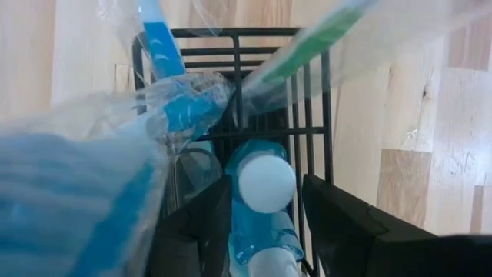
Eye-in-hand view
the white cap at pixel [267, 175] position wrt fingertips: Left 0.003 m, then up 0.012 m, then back 0.014 m.
